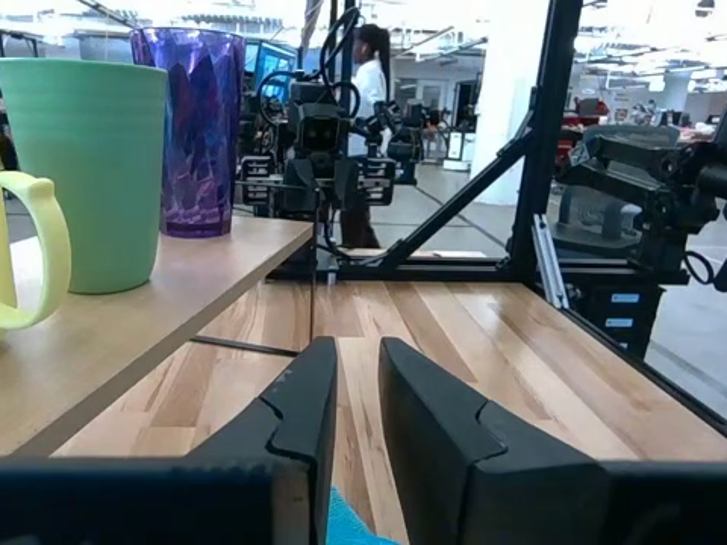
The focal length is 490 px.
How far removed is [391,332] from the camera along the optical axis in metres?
0.593

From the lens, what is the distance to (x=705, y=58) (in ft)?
15.054

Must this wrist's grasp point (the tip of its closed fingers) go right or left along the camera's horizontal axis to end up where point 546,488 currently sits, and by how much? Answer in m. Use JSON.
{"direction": "right", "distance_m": 0.017}

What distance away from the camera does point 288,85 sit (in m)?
0.619

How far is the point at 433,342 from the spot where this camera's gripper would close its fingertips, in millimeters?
474

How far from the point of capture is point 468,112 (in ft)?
15.453

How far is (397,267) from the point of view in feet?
2.565

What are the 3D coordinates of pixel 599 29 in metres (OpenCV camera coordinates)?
(2.120, -2.202, 4.633)

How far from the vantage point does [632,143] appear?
89.0 centimetres

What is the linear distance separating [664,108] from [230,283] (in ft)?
17.963

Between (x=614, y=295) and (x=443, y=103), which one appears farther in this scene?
(x=443, y=103)

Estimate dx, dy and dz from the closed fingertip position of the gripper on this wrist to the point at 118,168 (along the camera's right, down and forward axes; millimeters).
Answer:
(-128, -74, 136)

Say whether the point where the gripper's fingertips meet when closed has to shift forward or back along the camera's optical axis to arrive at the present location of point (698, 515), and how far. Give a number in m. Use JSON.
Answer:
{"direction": "back", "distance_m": 0.071}

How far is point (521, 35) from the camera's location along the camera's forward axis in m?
4.432

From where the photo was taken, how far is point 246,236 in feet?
1.332

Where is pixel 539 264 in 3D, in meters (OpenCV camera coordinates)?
(0.260, -0.012, 0.755)

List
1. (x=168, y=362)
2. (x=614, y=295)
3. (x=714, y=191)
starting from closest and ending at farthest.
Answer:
(x=168, y=362)
(x=714, y=191)
(x=614, y=295)

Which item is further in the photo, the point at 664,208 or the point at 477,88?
the point at 477,88

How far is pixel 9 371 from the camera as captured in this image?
17.7 cm

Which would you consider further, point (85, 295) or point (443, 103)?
point (443, 103)

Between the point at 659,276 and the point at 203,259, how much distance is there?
0.772 m

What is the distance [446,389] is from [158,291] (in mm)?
235

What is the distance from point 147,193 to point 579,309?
0.739m

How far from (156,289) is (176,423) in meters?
0.163

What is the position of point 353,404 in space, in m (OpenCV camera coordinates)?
(-0.010, 0.118, 0.437)

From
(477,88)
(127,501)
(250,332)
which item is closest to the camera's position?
(127,501)

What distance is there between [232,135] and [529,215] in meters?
0.524
